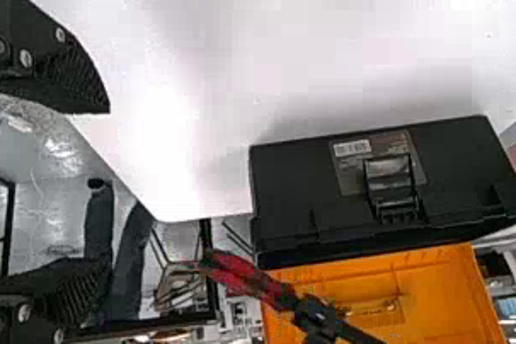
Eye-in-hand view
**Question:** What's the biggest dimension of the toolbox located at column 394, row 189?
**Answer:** Judging from the image, the toolbox located at column 394, row 189 is about 0.328 metres long.

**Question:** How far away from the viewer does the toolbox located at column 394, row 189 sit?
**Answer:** Along the camera's viewing axis, the toolbox located at column 394, row 189 is 0.454 metres out.

